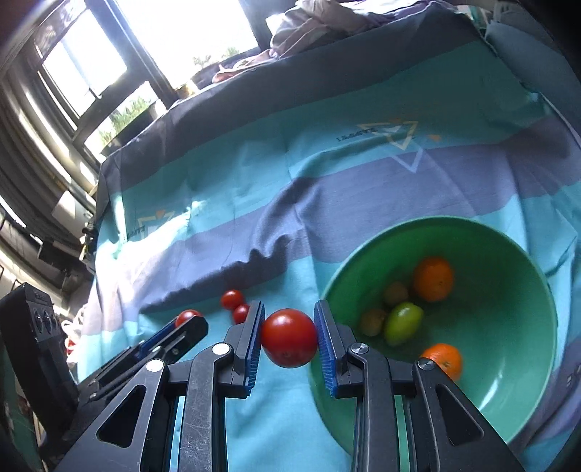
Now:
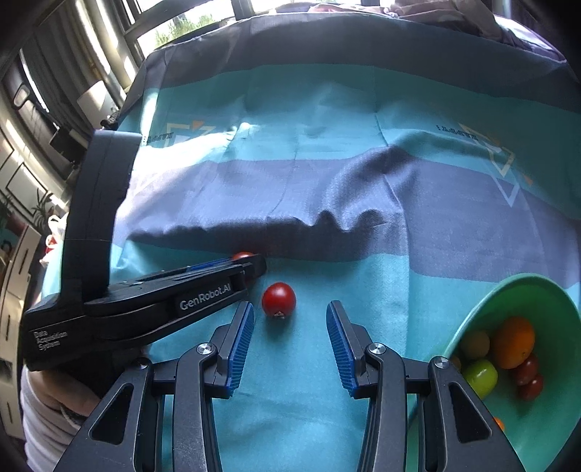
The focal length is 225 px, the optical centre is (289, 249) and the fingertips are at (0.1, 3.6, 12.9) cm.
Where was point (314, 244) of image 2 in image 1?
[254, 273]
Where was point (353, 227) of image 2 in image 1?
[272, 252]
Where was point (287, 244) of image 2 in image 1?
[240, 279]
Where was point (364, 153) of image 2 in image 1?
[275, 196]
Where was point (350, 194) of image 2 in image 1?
[270, 230]
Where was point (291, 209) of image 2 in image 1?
[236, 256]
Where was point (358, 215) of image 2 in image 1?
[273, 243]
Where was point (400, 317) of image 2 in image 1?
[312, 295]
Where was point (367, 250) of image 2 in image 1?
[286, 263]
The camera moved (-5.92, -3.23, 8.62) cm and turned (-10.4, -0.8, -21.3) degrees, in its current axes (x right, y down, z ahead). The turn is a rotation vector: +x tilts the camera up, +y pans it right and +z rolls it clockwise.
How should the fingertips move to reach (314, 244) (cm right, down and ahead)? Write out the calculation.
In image 1: (254, 273)
Lens distortion: small
With the camera's turn undone = (254, 273) rotated by (10.4, 0.8, 21.3) degrees = (258, 219)
Disparity in x = 258 - 314 = -56 px
Pixels from centre = 258 - 289 = -31 px
Depth = (focal length × move right - pixels from centre × move ahead) / disparity = (225 × (-5.92) - (-31) × 8.62) / (-56) = (-1332 - (-267.22)) / (-56) = -1064.78 / (-56) = 19.0 cm
Right of the camera = (x - centre x) × depth / focal length = (314 - 289) × 19.0 / 225 = 2.1 cm
Down from the camera = (y - centre y) × depth / focal length = (244 - 249) × 19.0 / 225 = -0.4 cm
From the fingertips = (right, down, depth) - fingertips = (2.1, -0.4, 19.0) - (0.1, 3.6, 12.9) = (2.0, -4.0, 6.1) cm
Would the fingertips close on that exact spot? no
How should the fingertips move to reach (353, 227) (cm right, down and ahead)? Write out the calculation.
In image 1: (272, 252)
Lens distortion: small
With the camera's turn undone = (272, 252) rotated by (10.4, 0.8, 21.3) degrees = (283, 206)
Disparity in x = 283 - 353 = -70 px
Pixels from centre = 283 - 289 = -6 px
Depth = (focal length × move right - pixels from centre × move ahead) / disparity = (225 × (-5.92) - (-6) × 8.62) / (-70) = (-1332 - (-51.72)) / (-70) = -1280.28 / (-70) = 18.3 cm
Right of the camera ≈ 5.4 cm
Down from the camera ≈ -1.8 cm
From the fingertips = (right, down, depth) - fingertips = (5.4, -1.8, 18.3) - (0.1, 3.6, 12.9) = (5.3, -5.4, 5.4) cm
Would the fingertips close on that exact spot? no
